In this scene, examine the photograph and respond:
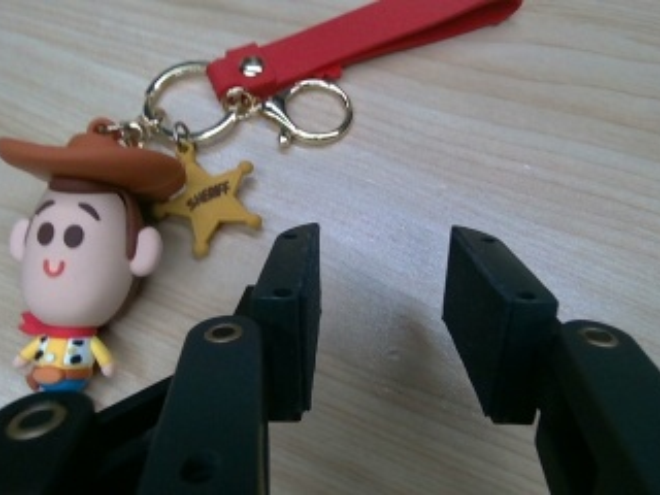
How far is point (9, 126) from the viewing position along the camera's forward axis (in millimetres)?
138

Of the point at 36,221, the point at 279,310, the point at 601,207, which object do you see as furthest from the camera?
the point at 601,207

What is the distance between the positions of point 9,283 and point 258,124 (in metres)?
0.081

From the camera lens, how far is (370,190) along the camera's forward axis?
0.132 metres

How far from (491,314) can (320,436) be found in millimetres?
57

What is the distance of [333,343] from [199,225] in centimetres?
4.8

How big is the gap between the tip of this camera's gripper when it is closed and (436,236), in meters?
0.025

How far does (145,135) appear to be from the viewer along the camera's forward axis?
0.445 feet

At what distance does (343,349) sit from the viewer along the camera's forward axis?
0.115 metres

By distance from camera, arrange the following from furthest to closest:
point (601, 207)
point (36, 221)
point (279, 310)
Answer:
point (601, 207)
point (36, 221)
point (279, 310)

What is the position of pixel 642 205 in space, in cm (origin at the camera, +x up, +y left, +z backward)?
(1.3, -9.6, -13.3)

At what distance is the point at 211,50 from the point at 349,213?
0.074 m

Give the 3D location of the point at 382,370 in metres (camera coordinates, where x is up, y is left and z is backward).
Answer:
(-0.031, -0.014, -0.114)

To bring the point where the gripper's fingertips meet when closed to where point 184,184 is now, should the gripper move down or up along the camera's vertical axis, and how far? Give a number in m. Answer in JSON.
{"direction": "up", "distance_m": 0.023}

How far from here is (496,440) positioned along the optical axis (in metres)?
0.108

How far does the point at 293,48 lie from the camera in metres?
0.144

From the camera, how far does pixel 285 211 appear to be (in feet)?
0.425

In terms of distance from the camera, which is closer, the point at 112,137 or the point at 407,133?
the point at 112,137

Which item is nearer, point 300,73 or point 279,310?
point 279,310

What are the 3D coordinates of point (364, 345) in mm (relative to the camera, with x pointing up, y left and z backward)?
(-25, -9, -116)

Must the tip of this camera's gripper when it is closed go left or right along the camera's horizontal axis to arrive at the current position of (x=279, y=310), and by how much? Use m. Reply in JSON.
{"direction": "left", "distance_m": 0.021}

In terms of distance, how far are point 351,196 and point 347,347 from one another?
0.044 m

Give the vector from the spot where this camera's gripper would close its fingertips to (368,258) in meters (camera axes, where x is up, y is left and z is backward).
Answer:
(0.003, 0.003, -0.013)

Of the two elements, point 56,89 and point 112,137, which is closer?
point 112,137

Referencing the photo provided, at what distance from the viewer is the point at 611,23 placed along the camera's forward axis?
160 mm

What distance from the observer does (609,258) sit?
0.126 meters

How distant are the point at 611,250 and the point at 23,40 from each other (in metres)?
0.196
